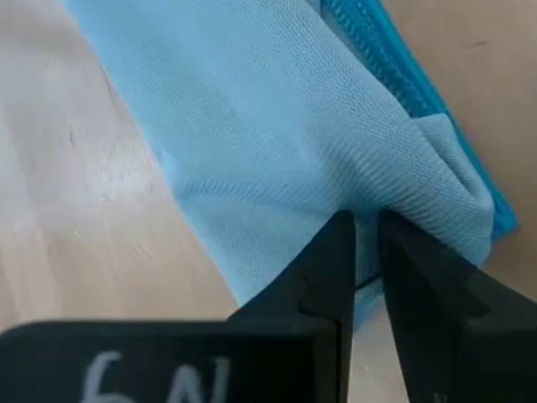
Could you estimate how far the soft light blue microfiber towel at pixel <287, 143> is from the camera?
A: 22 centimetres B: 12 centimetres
B: 12 centimetres
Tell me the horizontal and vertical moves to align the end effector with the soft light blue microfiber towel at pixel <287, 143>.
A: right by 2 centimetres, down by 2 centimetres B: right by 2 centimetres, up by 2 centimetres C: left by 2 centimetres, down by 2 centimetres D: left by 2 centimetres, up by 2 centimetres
D: left by 2 centimetres, up by 2 centimetres
